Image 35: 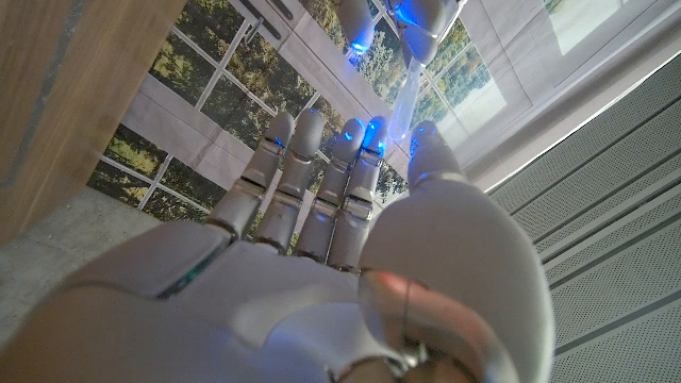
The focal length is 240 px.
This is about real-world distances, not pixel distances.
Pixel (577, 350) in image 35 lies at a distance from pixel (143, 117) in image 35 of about 160.1 cm.
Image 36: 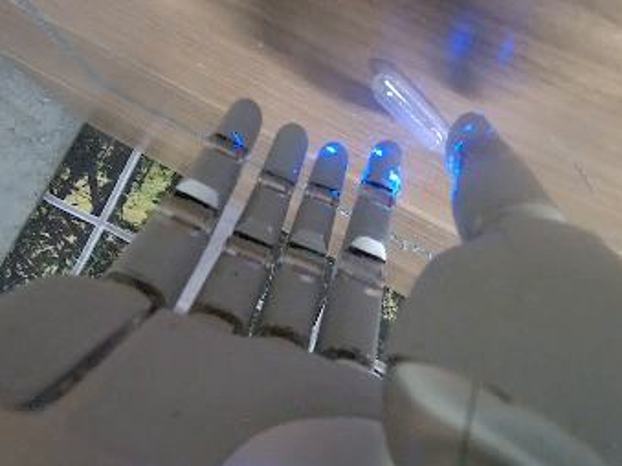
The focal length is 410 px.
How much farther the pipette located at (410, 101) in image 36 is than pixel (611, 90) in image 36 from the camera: 4.7 cm.
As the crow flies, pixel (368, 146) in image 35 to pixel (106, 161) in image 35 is 81.4 cm.
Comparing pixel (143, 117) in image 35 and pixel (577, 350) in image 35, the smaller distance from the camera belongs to pixel (143, 117) in image 35.
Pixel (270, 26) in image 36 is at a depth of 18.0 cm.
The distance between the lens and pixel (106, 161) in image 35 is 63.0 cm.
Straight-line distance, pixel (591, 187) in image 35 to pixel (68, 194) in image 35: 196.8 cm.
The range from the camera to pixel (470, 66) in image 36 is 13.6 cm.
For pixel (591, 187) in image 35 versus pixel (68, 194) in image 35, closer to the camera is pixel (68, 194) in image 35.
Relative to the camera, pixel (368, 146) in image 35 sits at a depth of 13.6 cm.
